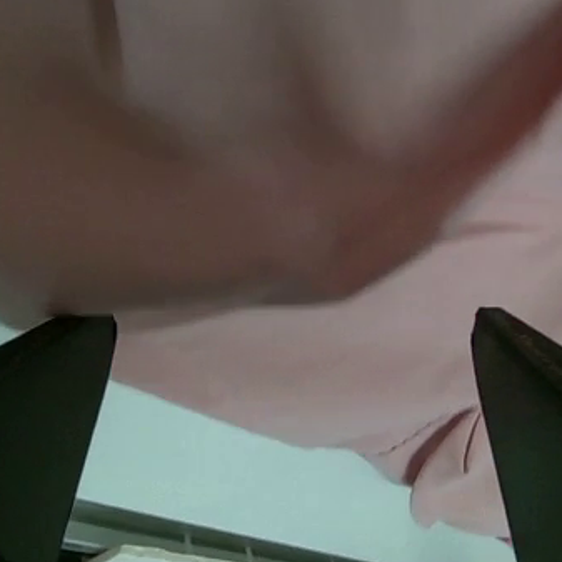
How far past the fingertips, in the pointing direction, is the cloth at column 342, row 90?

40 millimeters

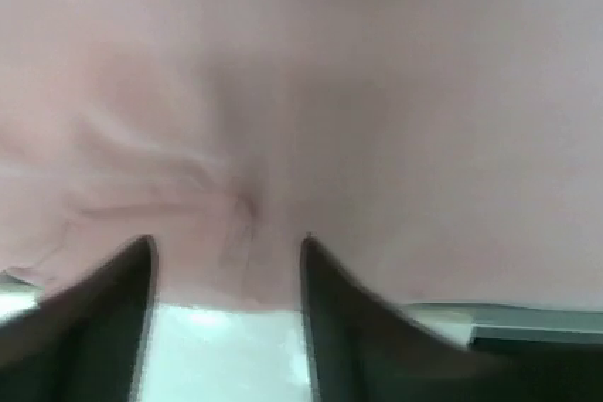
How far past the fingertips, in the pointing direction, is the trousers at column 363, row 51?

68 millimeters

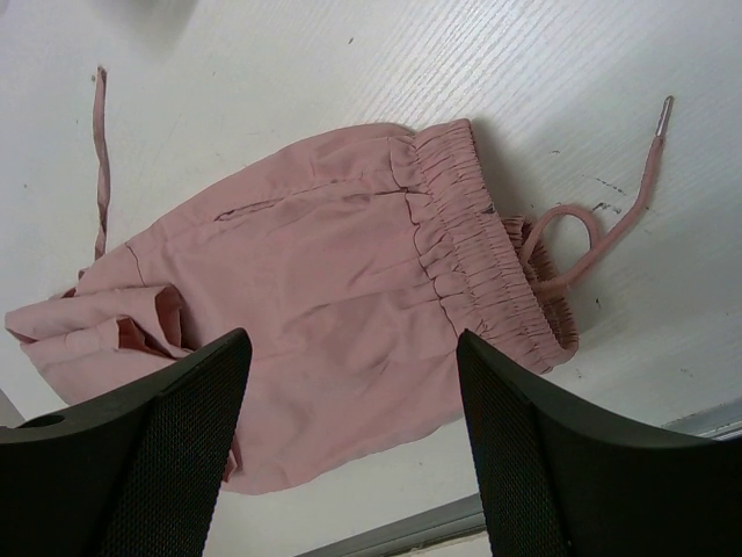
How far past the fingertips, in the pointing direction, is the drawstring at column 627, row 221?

95 millimeters

